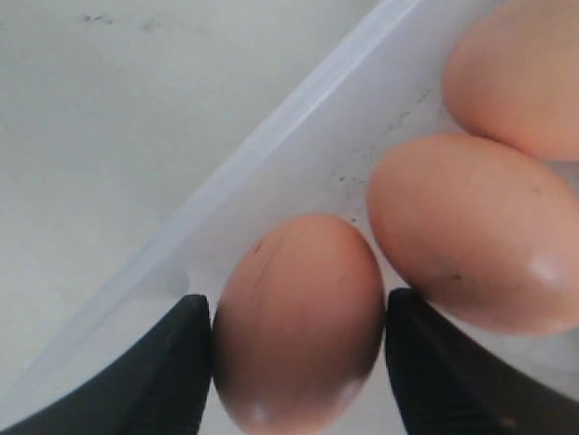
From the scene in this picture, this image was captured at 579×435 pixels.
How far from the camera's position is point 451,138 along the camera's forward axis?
0.12 m

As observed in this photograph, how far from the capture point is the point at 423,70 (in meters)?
0.15

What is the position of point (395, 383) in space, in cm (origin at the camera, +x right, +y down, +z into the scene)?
(2.5, 3.9, 11.2)

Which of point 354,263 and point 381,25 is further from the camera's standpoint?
point 381,25

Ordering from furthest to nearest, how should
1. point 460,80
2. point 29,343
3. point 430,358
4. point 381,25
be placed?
point 29,343, point 381,25, point 460,80, point 430,358

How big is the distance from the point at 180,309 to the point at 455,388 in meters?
0.06

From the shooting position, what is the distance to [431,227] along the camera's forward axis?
103mm

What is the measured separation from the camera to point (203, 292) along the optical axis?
0.535ft

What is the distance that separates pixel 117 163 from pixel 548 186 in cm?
14.2

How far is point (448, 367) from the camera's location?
81 mm

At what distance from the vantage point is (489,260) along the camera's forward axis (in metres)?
0.10

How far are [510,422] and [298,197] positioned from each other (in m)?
0.10

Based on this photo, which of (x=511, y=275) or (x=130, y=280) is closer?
(x=511, y=275)

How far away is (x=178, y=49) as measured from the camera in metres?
0.17

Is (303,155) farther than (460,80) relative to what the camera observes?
Yes

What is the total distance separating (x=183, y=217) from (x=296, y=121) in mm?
53

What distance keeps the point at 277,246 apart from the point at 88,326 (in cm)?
9.8

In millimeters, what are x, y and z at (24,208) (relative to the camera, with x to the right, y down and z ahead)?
(-103, -4, 181)

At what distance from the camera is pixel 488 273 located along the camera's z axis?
98mm

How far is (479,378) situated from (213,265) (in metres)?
0.10

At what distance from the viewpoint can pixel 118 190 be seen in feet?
0.57

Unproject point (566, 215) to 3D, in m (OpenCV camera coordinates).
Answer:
(0.059, -0.001, 0.099)

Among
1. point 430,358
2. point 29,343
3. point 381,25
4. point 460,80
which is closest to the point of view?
point 430,358
